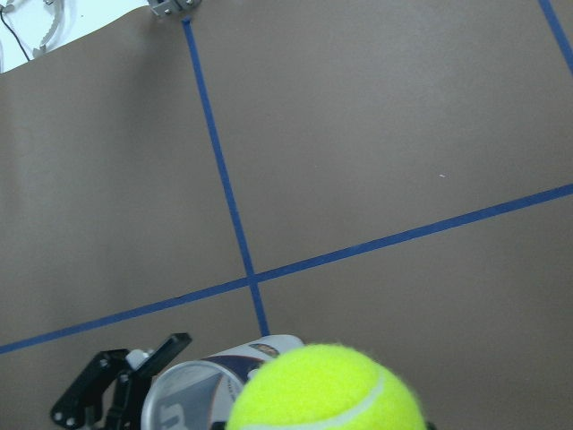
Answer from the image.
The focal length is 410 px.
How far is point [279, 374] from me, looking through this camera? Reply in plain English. In camera coordinates, point [279, 374] has a depth of 0.131 metres.
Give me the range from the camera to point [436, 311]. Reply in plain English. From the viewpoint of this photo, point [436, 311] is 0.422 metres away.
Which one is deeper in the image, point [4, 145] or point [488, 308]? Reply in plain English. Between point [488, 308] and point [4, 145], the more distant from the lens is point [4, 145].
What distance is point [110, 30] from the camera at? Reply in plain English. Looking through the camera, point [110, 30] is about 0.584 metres away.
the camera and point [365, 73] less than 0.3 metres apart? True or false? False
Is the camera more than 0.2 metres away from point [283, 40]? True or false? True
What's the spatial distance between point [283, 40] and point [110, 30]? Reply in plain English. The distance separating point [283, 40] and point [110, 30] is roughly 0.259 metres.
